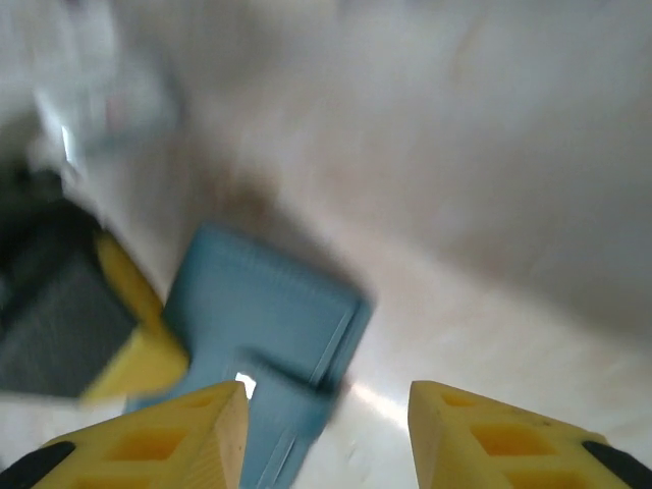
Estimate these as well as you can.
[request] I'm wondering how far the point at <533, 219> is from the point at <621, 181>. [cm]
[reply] Somewhere around 2.7 centimetres.
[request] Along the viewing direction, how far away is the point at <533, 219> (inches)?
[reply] 5.3 inches from the camera.
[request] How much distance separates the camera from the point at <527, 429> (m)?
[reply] It's 0.069 metres away.
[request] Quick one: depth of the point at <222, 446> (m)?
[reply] The camera is 0.074 metres from the point at <222, 446>.
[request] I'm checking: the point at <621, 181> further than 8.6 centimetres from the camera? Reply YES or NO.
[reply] YES
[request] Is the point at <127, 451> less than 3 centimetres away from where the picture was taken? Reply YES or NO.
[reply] NO
